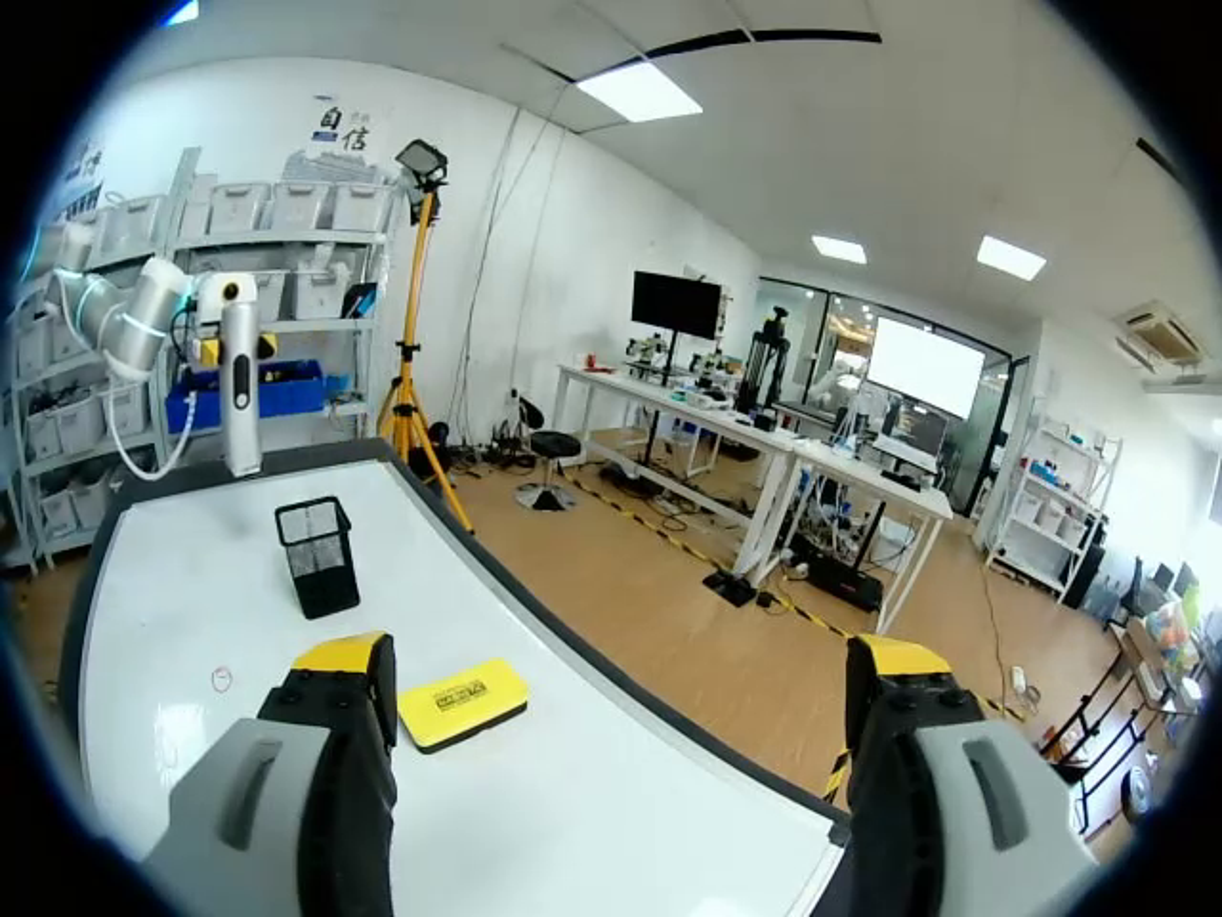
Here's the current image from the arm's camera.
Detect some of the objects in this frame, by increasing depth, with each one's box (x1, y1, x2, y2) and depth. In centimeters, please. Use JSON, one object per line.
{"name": "yellow whiteboard eraser", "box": [397, 659, 529, 753], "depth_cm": 24.5}
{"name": "black mesh pen holder", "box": [275, 497, 361, 619], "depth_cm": 34.2}
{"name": "white storage bin", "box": [332, 183, 391, 231], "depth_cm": 123.3}
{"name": "white desk", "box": [752, 441, 953, 632], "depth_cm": 128.0}
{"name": "white projection screen", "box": [867, 317, 983, 418], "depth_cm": 156.9}
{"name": "white desk", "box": [552, 365, 798, 575], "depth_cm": 174.8}
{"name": "yellow tripod", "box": [378, 189, 474, 533], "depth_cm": 175.5}
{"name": "black monitor", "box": [632, 271, 722, 340], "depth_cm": 241.6}

